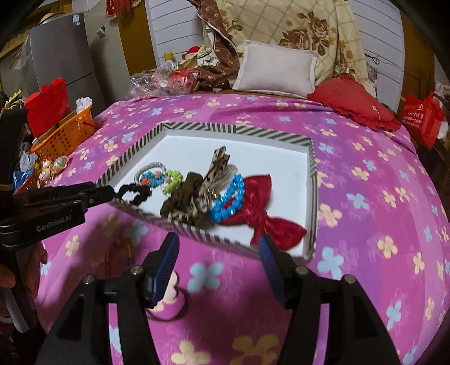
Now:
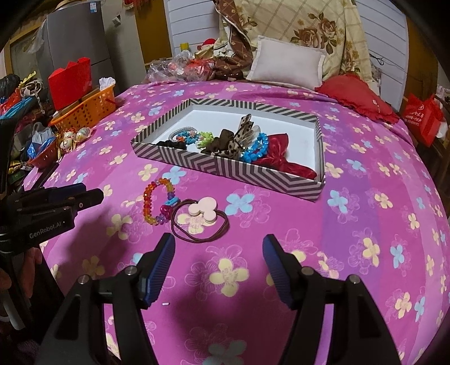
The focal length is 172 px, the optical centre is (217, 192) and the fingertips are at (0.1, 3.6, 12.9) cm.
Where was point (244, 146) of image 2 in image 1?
[215, 193]
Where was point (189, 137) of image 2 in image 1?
[155, 178]
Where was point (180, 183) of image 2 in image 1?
[141, 244]
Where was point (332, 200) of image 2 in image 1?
[323, 264]
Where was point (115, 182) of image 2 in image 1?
[81, 233]
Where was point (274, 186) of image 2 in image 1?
[248, 255]
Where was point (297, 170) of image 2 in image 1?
[281, 228]
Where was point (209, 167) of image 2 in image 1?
[170, 229]
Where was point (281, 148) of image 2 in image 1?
[262, 197]
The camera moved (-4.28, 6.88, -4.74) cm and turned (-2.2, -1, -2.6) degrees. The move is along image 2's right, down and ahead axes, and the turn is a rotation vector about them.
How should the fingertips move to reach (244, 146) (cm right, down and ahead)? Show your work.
Match in image 1: (215, 193)
Lens distortion: small
Without the rotation = (215, 193) rotated by (2.2, 1, 2.6) degrees = (218, 186)
Parallax in y = 186 - 146 = 40 px
Pixels from centre = 186 - 192 = -6 px
Depth = (focal length · move down - pixels from centre · move ahead) / parallax = (172 · 6.88 - (-6) · (-4.74)) / 40 = (1183.36 - 28.44) / 40 = 1154.92 / 40 = 28.9 cm
Right of the camera ≈ 4.7 cm
Down from the camera ≈ -7.9 cm
Offset = (right, down, depth) - fingertips = (4.7, -7.9, 28.9) - (0.1, 3.6, 12.9) = (4.6, -11.5, 16.0) cm
Between the fingers? no
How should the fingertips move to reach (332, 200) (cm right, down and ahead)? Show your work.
Match in image 1: (323, 264)
Lens distortion: too large to triangulate
Depth ≈ 20.3 cm
Right of the camera ≈ 16.2 cm
Down from the camera ≈ 1.2 cm
Offset = (right, down, depth) - fingertips = (16.2, 1.2, 20.3) - (0.1, 3.6, 12.9) = (16.1, -2.4, 7.4) cm
Between the fingers? no
